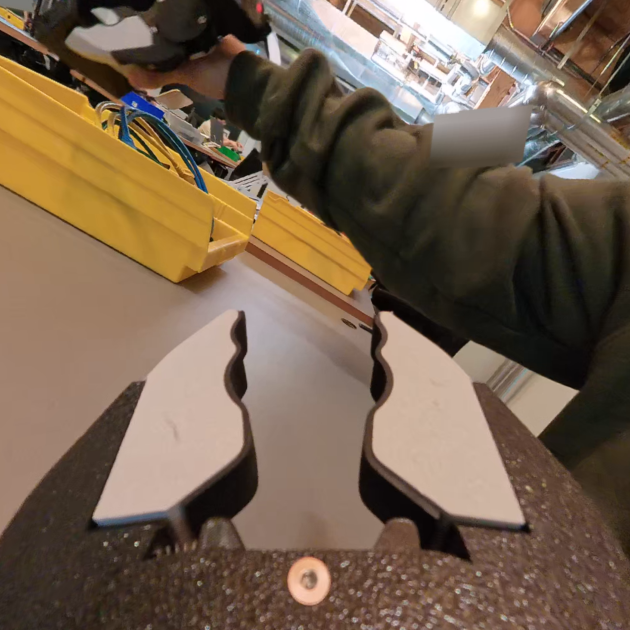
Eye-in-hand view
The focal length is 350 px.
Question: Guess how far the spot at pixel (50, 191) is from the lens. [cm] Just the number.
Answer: 35.8

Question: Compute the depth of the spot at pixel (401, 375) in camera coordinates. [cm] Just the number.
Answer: 9.2

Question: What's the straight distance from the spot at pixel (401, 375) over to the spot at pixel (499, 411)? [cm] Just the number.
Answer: 2.4

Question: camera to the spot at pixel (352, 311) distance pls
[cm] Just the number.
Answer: 73.3

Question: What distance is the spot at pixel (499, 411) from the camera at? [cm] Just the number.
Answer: 8.1

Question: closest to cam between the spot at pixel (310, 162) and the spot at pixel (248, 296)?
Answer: spot at pixel (310, 162)

